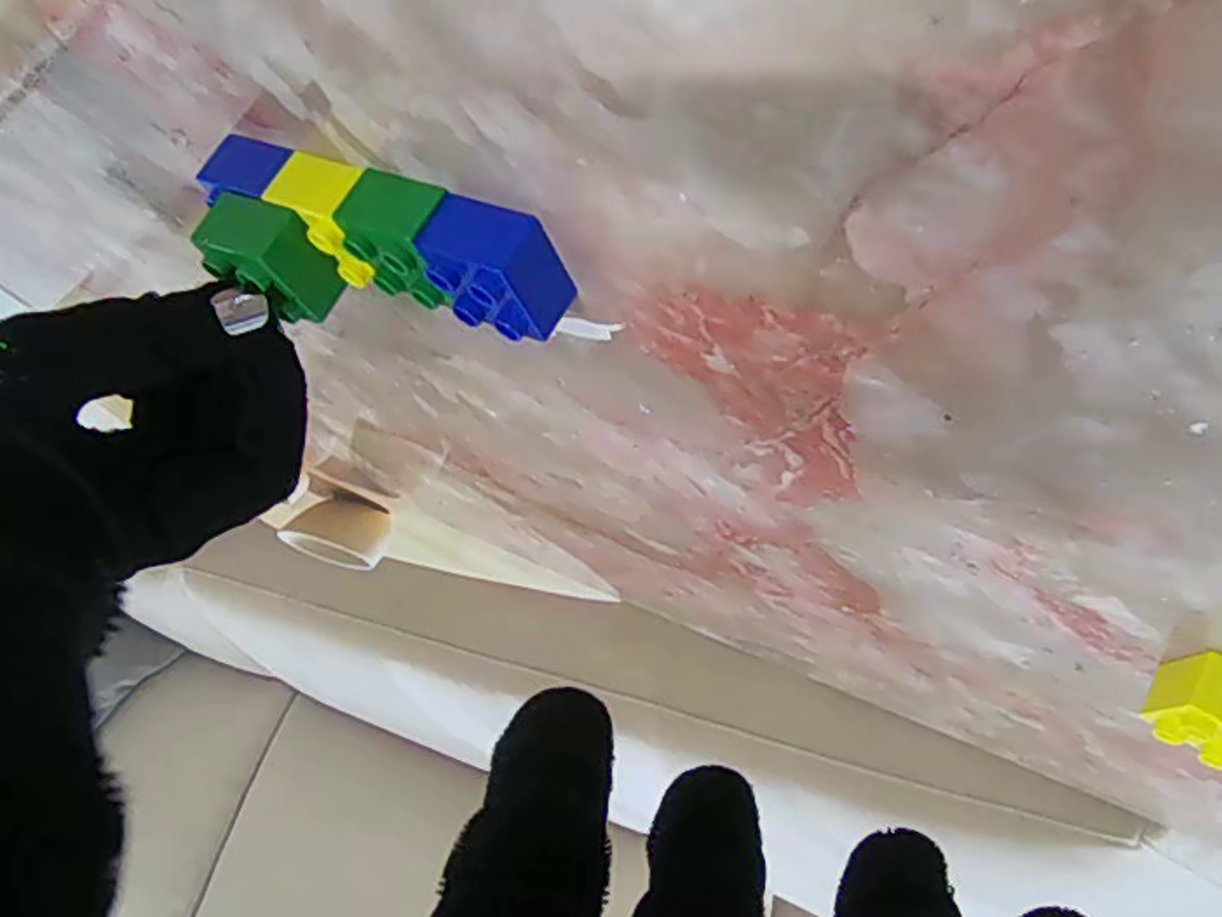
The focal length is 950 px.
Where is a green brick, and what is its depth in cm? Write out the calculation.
Location: (250, 236)
Endpoints: (209, 213), (337, 299)
Size in the image = √((337 - 209)² + (299 - 213)²) = 154 px
Actual size ≈ 4.5 cm
Distance = focal length × actual size / size in the image = 950 × 4.5 / 154 = 27.8 cm
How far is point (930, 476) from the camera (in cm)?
26.8
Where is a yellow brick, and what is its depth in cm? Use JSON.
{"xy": [1219, 712], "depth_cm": 27.5}
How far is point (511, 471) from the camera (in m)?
0.466
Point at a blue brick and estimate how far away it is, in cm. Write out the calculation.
Location: (482, 244)
Endpoints: (426, 223), (564, 312)
Size in the image = √((564 - 426)² + (312 - 223)²) = 164 px
Actual size ≈ 4.3 cm
Distance = focal length × actual size / size in the image = 950 × 4.3 / 164 = 24.9 cm
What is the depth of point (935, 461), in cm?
25.8
